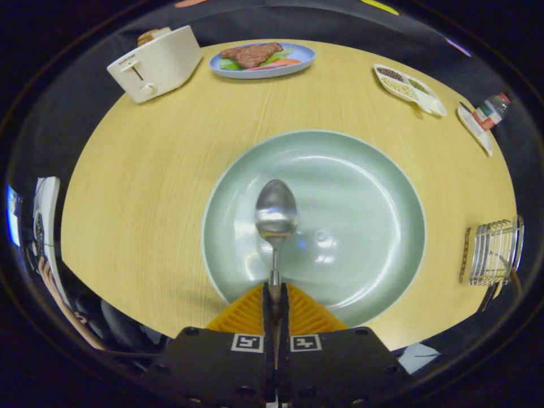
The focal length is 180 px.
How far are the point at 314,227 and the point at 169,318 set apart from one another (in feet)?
0.69

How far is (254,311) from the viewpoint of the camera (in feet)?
0.32

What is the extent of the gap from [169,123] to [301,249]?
276mm

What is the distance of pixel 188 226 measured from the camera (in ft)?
0.58

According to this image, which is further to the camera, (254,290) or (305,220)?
(305,220)

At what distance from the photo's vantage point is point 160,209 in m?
0.18

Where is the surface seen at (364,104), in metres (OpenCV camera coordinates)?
(0.137, -0.176, 0.211)

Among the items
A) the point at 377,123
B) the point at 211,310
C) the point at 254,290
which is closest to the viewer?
the point at 254,290

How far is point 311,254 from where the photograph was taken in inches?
6.26

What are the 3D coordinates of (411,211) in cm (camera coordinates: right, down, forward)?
(14.1, 0.8, 14.6)

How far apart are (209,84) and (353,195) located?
0.32 meters

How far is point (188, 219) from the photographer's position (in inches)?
7.05

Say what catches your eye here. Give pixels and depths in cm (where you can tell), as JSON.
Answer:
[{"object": "worktop", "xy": [151, 170], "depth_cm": 20.1}, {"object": "wire cutlery holder", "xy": [494, 251]}, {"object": "spoon", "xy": [276, 213]}, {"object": "green plate", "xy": [366, 187], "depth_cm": 16.8}]

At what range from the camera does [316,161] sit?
6.99 inches

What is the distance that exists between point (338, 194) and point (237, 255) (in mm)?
116

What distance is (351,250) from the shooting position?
0.513 feet

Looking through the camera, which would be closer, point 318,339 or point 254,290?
point 318,339

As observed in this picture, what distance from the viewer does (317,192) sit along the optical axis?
17.2cm
